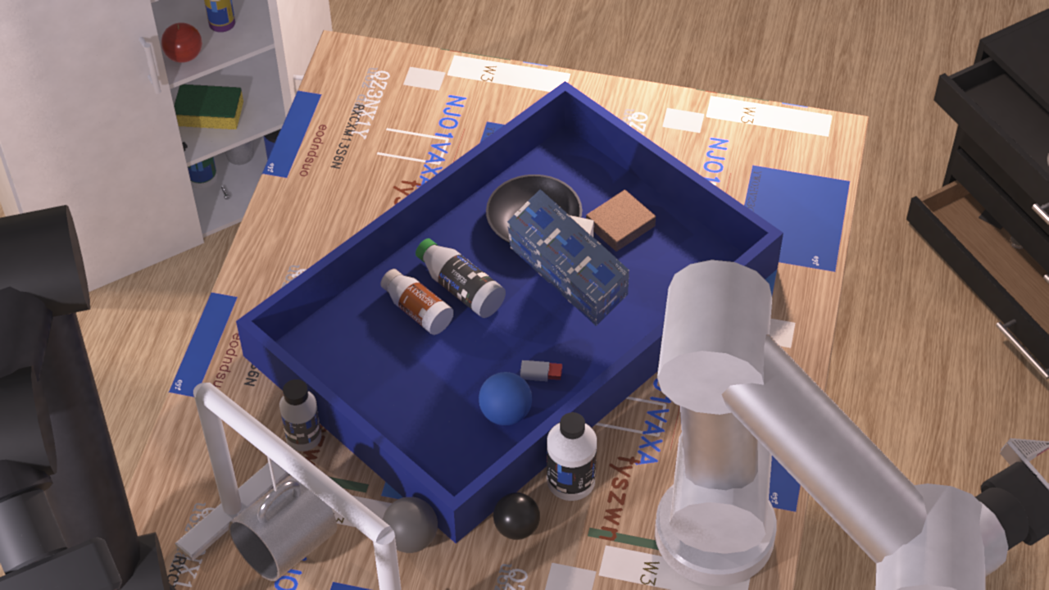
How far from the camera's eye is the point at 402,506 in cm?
218.8

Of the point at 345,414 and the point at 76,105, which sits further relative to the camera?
the point at 76,105

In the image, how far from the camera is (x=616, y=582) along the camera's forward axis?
7.210ft

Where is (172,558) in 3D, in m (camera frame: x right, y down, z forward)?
(-0.422, 0.316, 2.222)

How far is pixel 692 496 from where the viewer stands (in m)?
2.087

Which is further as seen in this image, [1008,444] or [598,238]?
[598,238]

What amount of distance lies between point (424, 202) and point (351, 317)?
7.36 inches

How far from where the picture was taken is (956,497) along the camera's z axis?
6.198ft

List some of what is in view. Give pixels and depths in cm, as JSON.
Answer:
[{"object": "mug", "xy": [282, 528], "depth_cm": 211.4}]

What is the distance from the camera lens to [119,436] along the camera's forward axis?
320.1cm

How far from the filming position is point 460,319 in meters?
2.439

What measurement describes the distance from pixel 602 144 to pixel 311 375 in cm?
57.9

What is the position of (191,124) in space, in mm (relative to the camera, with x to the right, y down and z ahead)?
(-605, -310, 3361)

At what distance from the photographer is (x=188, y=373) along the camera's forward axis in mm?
2391

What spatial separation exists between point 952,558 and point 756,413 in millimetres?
241

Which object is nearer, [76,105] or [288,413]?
[288,413]

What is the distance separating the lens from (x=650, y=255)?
8.216ft

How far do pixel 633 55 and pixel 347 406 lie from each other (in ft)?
5.536
